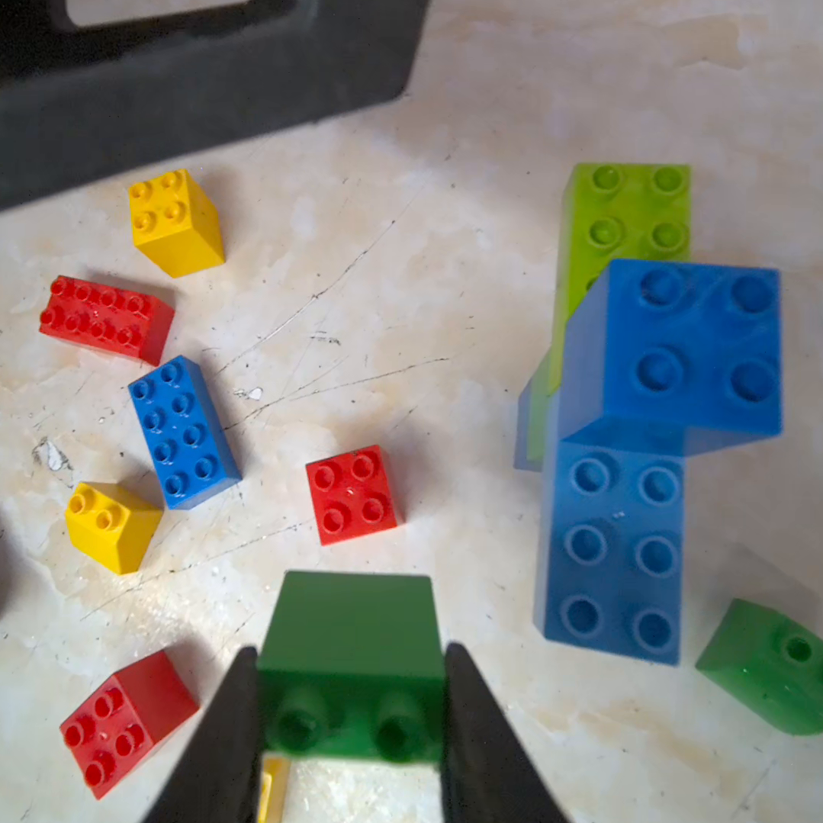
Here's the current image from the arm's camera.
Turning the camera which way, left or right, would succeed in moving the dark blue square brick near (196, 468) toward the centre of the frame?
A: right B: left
B
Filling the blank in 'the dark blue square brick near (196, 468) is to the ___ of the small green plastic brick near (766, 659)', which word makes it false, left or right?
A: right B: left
A
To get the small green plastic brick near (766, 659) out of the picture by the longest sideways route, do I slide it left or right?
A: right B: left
B
